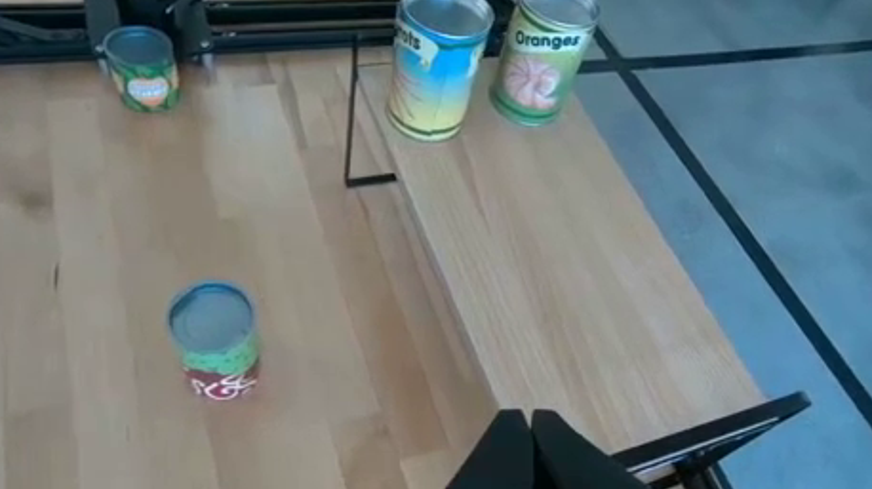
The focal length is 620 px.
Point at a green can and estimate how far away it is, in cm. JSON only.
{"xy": [551, 27], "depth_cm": 46.7}
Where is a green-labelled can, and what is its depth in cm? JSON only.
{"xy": [141, 58], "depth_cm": 62.0}
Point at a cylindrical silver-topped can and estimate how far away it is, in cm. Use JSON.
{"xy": [425, 77], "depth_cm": 45.9}
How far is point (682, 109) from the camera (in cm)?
236.9
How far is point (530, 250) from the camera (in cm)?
46.8
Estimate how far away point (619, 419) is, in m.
0.405
